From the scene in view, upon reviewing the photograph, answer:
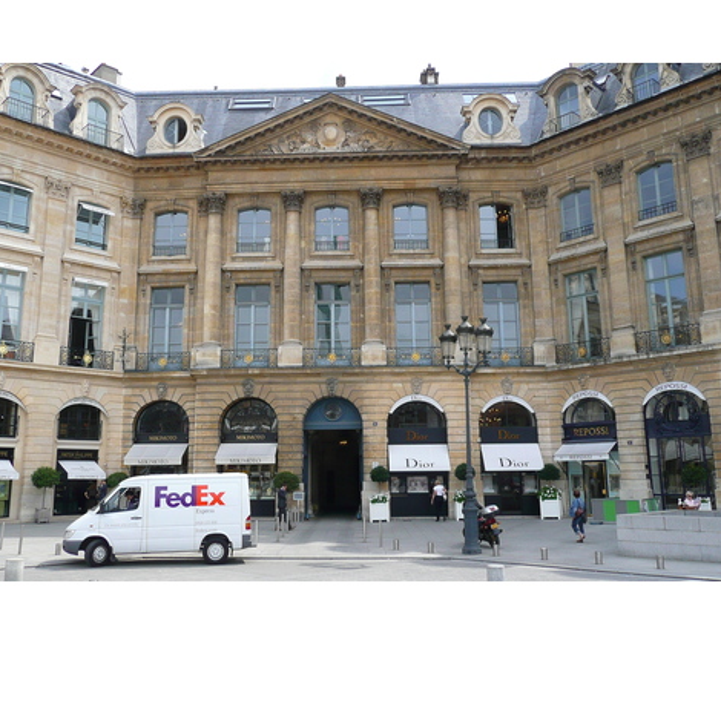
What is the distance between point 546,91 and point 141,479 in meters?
25.6

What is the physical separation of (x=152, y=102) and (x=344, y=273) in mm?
14523

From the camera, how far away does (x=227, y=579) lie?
636 inches

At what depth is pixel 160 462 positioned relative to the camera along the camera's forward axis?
31142mm

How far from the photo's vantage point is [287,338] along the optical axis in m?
31.8

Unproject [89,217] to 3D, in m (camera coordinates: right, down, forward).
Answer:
(-12.17, -6.44, 32.41)

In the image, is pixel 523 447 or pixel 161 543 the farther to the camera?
pixel 523 447

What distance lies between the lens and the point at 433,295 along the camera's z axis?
32.8 metres

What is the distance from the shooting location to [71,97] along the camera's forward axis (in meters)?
33.6

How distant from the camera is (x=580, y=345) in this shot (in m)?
31.5

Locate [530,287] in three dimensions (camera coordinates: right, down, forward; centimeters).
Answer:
(755, -326, 3299)

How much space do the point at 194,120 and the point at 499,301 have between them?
1679 cm

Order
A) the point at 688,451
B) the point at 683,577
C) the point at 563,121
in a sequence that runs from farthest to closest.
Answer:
the point at 563,121
the point at 688,451
the point at 683,577

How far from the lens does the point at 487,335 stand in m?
20.5

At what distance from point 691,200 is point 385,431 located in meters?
15.0

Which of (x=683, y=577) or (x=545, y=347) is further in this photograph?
(x=545, y=347)

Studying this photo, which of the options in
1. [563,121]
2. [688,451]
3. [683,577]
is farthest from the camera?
[563,121]

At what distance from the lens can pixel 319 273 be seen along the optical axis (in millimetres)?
32861

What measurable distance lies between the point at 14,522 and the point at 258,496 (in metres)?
9.54

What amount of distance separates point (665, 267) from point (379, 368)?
39.5 feet

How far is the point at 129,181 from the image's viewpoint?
33766 millimetres

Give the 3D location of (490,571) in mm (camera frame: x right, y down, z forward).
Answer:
(2496, 4062, 14543)
